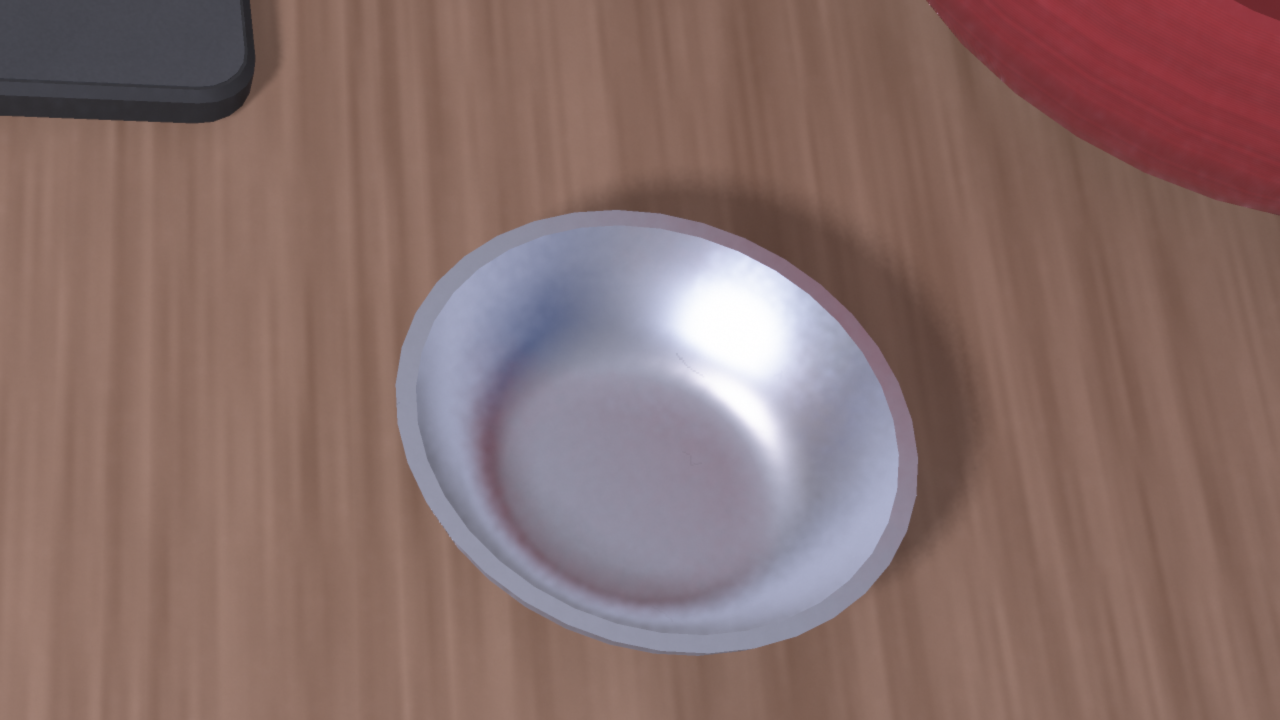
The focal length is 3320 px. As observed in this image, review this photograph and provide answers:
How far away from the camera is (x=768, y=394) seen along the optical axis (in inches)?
20.25

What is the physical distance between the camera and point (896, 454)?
497mm

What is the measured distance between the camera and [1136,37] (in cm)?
49.1

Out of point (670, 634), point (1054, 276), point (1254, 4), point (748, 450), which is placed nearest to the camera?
point (670, 634)

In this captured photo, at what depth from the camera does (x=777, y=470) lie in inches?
20.05

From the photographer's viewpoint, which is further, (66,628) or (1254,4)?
(1254,4)

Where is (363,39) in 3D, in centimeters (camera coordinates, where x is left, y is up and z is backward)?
(4.6, 5.3, -54.8)

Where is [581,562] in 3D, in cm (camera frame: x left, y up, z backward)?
(0.9, -3.0, -49.2)

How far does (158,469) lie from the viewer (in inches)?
19.24

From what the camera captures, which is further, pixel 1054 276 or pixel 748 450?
pixel 1054 276

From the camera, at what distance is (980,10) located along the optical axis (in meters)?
0.52

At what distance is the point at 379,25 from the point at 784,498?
0.11 meters

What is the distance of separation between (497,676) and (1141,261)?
0.477 ft

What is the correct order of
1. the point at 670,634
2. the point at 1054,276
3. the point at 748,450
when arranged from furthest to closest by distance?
the point at 1054,276 > the point at 748,450 > the point at 670,634

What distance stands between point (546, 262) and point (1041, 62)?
0.272ft

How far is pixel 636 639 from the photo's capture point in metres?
0.47

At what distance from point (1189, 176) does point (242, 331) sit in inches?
5.94

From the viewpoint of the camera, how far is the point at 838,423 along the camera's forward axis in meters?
0.51

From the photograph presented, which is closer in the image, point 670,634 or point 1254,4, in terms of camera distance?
point 670,634

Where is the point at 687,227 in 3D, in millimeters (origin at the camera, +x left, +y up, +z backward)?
(-7, 21, -513)

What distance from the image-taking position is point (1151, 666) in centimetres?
51.0

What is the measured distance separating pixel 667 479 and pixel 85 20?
4.67 inches

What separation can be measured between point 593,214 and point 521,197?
29 millimetres
